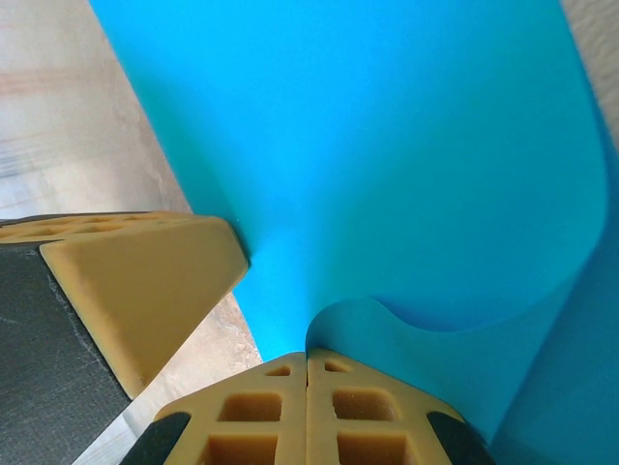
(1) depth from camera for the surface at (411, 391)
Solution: Estimated at 7.0 cm.
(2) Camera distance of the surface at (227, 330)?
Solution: Maybe 13.2 cm.
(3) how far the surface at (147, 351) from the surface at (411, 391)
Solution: Somewhere around 5.3 cm.
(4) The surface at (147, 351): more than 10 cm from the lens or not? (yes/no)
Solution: No
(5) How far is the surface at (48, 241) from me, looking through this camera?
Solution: Its depth is about 7.3 cm.
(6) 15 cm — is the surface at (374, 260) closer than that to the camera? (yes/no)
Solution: Yes
